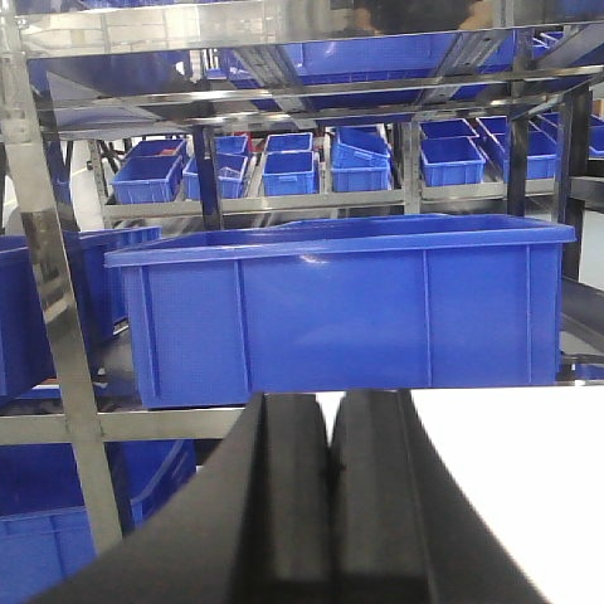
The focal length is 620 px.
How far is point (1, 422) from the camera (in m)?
0.697
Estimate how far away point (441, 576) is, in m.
0.068
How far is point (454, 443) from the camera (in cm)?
49.2
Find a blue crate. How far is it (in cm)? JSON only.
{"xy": [344, 308], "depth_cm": 63.4}
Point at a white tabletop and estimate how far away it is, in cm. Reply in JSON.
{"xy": [595, 492], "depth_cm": 42.8}
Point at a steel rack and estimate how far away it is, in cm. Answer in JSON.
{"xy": [48, 252], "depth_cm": 63.8}
